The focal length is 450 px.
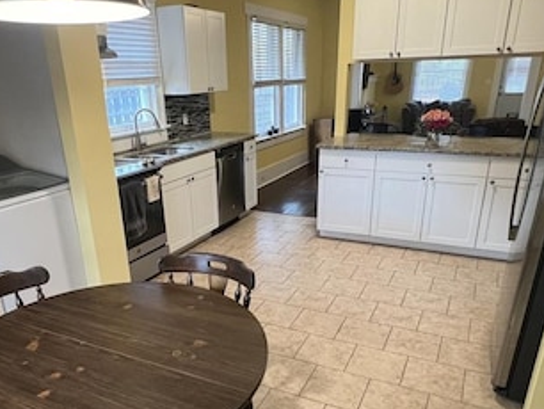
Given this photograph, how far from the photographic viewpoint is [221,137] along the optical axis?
4808mm

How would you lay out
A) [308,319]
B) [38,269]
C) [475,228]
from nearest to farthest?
[38,269]
[308,319]
[475,228]

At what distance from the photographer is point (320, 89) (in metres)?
8.27

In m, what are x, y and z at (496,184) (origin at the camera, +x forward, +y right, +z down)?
(3.54, 1.66, -0.11)

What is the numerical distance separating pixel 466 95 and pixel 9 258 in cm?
424

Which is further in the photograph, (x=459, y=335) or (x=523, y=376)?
(x=459, y=335)

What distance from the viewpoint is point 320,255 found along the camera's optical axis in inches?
153

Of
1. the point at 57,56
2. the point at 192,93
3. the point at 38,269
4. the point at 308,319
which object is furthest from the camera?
the point at 192,93

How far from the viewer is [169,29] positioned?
4291 millimetres

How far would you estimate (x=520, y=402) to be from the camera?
2.07m

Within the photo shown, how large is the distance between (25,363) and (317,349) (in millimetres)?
1640

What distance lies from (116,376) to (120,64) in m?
3.30

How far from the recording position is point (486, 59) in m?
4.55

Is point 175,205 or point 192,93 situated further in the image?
point 192,93

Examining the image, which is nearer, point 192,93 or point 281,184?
point 192,93

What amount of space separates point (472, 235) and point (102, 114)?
2.88 meters

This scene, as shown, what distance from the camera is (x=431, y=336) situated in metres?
2.62

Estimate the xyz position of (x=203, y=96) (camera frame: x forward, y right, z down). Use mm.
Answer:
(4930, -735, -1053)

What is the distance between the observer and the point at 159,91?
4.40 meters

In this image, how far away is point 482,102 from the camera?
4639 mm

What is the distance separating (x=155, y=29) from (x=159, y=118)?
0.75 meters

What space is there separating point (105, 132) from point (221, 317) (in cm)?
156

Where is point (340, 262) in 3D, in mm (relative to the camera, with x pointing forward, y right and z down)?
(3718, 546, 510)
